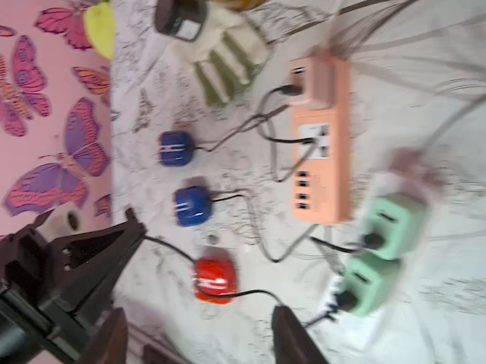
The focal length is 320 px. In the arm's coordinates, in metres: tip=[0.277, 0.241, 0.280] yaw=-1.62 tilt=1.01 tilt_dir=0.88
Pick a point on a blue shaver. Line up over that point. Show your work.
Blue shaver: at (192, 207)
Going straight down, the gripper lands at: (459, 230)
Offset right in the picture ≈ -0.301 m
Offset up in the picture ≈ -0.007 m (as if seen from straight overhead; perspective puts the point's pixel above the landing spot)
Picture right, in the arm's axes = (cos(yaw), sin(yaw)) = (cos(-1.62), sin(-1.62)) = (-0.049, -0.999)
Picture up, in the arm's axes = (-sin(yaw), cos(yaw)) = (0.999, -0.049)
Move = offset right × picture right + offset up × picture up = -0.301 × (-0.049, -0.999) + (-0.007) × (0.999, -0.049) = (0.008, 0.301) m
Target = tip + move = (0.277, 0.241) + (0.008, 0.301) = (0.285, 0.542) m
Distance to move = √(0.008² + 0.301²) = 0.301 m
Lined up to begin with (within 0.02 m)? 0.301 ≥ 0.02, so no
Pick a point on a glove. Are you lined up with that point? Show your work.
Glove: at (224, 59)
Going straight down, the gripper lands at: (459, 230)
Offset right in the picture ≈ -0.253 m
Offset up in the picture ≈ 0.192 m
Picture right, in the arm's axes = (cos(yaw), sin(yaw)) = (cos(-1.62), sin(-1.62)) = (-0.049, -0.999)
Picture up, in the arm's axes = (-sin(yaw), cos(yaw)) = (0.999, -0.049)
Move = offset right × picture right + offset up × picture up = -0.253 × (-0.049, -0.999) + 0.192 × (0.999, -0.049) = (0.204, 0.243) m
Target = tip + move = (0.277, 0.241) + (0.204, 0.243) = (0.481, 0.484) m
Distance to move = √(0.204² + 0.243²) = 0.317 m
Lined up (within 0.02 m)? 0.317 ≥ 0.02, so no
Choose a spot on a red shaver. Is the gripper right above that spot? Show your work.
Red shaver: at (214, 280)
Going straight down, the gripper lands at: (459, 230)
Offset right in the picture ≈ -0.257 m
Offset up in the picture ≈ -0.095 m
Picture right, in the arm's axes = (cos(yaw), sin(yaw)) = (cos(-1.62), sin(-1.62)) = (-0.049, -0.999)
Picture up, in the arm's axes = (-sin(yaw), cos(yaw)) = (0.999, -0.049)
Move = offset right × picture right + offset up × picture up = -0.257 × (-0.049, -0.999) + (-0.095) × (0.999, -0.049) = (-0.082, 0.261) m
Target = tip + move = (0.277, 0.241) + (-0.082, 0.261) = (0.195, 0.502) m
Distance to move = √((-0.082)² + 0.261²) = 0.274 m
Lined up (within 0.02 m)? 0.274 ≥ 0.02, so no
